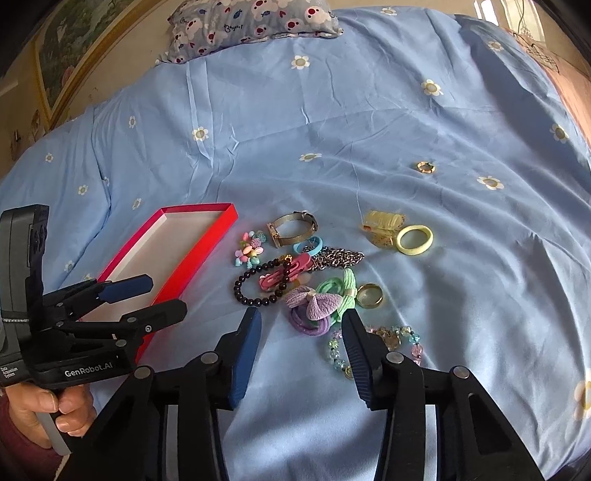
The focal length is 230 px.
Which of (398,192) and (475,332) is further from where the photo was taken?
(398,192)

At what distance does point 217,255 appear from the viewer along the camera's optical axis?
304mm

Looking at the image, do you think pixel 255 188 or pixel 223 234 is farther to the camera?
pixel 255 188

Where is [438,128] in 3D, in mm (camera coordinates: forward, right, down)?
(371, 289, -232)

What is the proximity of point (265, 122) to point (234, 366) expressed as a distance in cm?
57.0

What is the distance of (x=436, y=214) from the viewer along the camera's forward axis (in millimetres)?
223

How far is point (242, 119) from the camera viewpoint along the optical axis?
1.766 ft

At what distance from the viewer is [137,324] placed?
118 mm

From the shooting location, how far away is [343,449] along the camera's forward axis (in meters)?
0.095

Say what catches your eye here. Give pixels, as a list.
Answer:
- gold ring (368, 295)
- bow tie (314, 305)

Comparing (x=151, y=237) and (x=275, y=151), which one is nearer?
(x=151, y=237)

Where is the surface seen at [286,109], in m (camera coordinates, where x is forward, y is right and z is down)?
(0.509, -0.024, -0.322)

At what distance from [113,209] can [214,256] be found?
2.412 feet

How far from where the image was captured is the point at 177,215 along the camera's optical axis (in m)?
0.424

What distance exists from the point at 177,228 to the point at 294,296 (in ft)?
1.033

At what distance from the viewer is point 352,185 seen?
0.322m

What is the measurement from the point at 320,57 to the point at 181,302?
0.605 metres

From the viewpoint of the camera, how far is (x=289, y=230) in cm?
30.0
